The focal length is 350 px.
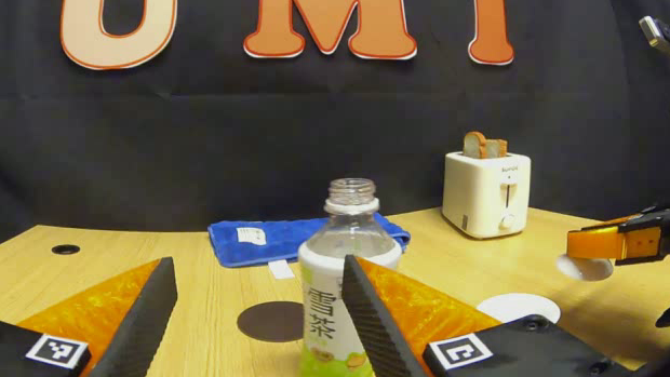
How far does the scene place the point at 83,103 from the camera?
520 mm

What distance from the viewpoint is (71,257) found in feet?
1.505

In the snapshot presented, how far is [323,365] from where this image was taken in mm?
229

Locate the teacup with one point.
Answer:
[587, 269]

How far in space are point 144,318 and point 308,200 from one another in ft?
2.117

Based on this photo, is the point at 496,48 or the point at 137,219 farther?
the point at 496,48

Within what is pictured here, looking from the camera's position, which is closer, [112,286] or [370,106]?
[112,286]

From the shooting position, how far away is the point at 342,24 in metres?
0.643

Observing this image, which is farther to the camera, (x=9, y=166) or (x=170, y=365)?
(x=9, y=166)

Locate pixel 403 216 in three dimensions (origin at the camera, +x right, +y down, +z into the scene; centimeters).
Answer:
(16.2, 7.9, 80.7)

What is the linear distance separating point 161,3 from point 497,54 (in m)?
0.805

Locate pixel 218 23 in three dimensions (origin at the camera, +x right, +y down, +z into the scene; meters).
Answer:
(-0.218, -0.360, 0.567)

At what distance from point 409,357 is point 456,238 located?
0.598m

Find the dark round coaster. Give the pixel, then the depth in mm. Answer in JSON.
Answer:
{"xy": [269, 321], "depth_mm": 379}

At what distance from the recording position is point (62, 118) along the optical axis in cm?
51.1

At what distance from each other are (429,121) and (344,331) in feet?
2.127

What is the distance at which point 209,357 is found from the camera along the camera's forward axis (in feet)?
0.974

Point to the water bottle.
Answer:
(336, 326)

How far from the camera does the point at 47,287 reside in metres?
0.346

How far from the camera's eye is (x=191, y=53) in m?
0.568
